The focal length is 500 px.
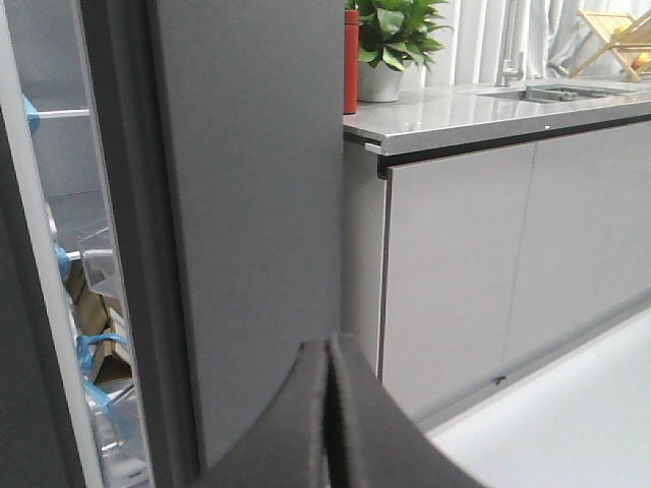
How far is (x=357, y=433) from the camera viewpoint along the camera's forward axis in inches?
2.97

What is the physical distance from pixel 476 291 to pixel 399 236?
1.230 feet

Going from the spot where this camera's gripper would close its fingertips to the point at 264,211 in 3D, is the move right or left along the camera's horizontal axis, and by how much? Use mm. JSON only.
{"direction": "left", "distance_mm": 102}

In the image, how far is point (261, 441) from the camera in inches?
2.87

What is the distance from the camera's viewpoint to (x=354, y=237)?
3.788 ft

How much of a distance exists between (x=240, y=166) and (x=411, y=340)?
70.2 centimetres

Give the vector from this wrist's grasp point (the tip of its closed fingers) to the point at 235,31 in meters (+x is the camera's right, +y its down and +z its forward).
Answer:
(-0.127, -0.305, 0.558)

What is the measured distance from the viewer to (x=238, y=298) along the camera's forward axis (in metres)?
0.774

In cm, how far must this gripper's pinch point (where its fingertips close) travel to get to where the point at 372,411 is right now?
3.6

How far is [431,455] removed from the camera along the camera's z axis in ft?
0.230

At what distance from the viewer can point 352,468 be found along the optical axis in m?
0.067

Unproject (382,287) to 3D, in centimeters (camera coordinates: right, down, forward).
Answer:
(12.1, 12.2, 112.6)

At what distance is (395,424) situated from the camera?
7.8cm

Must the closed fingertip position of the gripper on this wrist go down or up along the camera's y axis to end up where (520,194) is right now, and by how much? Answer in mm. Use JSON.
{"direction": "up", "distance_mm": 135}

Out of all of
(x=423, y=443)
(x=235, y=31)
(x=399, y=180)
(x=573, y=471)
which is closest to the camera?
(x=423, y=443)

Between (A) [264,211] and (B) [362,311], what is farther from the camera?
(B) [362,311]

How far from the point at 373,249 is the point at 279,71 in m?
0.496

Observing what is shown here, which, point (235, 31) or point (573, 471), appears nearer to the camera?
point (235, 31)

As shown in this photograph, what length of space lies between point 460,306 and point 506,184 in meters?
0.338

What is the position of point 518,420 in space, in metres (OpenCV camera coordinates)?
(0.600, 0.594, 1.596)

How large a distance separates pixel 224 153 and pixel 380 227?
1.560 ft

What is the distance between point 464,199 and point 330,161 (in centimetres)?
47.4

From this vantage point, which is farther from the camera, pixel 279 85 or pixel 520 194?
pixel 520 194

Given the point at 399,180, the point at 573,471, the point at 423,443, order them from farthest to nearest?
the point at 573,471 > the point at 399,180 > the point at 423,443

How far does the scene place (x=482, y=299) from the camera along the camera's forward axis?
1.373 m

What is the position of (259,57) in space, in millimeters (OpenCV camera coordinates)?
(-99, -251, 713)

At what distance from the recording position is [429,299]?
1225 millimetres
